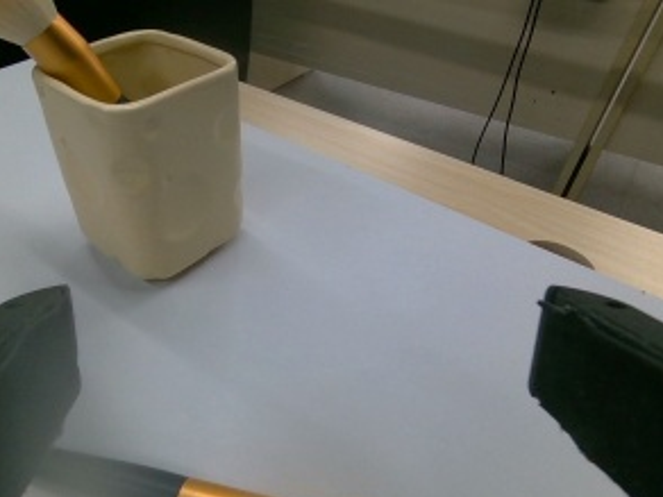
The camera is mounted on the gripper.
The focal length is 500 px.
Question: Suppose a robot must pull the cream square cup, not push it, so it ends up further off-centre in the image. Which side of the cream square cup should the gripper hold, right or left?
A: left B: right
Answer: A

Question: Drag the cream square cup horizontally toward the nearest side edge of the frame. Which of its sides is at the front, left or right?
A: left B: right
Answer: A

